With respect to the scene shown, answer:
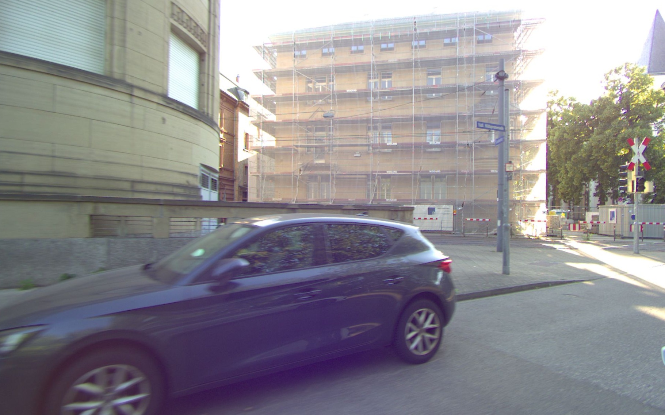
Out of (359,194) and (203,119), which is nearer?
(203,119)

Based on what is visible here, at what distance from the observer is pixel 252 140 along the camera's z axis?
28811 mm

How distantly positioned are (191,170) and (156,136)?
1397 millimetres

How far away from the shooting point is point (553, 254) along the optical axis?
510 inches

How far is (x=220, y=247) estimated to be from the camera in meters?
2.80

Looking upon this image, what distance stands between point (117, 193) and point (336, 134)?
2128 cm

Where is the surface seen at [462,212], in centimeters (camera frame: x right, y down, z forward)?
(972, 33, 2699)

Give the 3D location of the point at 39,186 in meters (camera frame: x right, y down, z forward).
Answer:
(-5.23, -0.36, 6.39)

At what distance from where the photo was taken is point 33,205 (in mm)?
6156

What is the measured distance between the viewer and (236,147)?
124ft

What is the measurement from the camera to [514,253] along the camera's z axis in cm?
1298

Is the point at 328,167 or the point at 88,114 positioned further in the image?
the point at 328,167

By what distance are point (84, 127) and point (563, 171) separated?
50.7 m

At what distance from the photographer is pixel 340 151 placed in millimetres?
28988

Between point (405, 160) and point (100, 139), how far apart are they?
2333 cm

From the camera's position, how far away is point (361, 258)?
137 inches

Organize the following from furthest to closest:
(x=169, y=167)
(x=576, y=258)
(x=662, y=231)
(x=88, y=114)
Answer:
1. (x=662, y=231)
2. (x=576, y=258)
3. (x=169, y=167)
4. (x=88, y=114)

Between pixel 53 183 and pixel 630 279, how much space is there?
41.2 feet

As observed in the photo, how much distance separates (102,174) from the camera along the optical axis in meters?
7.16

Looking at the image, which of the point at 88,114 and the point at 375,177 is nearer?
the point at 88,114

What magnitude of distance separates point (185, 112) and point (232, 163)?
29484mm

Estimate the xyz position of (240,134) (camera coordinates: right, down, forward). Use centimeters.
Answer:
(-987, -755, 3863)

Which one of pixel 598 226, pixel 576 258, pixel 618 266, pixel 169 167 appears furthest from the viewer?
pixel 598 226
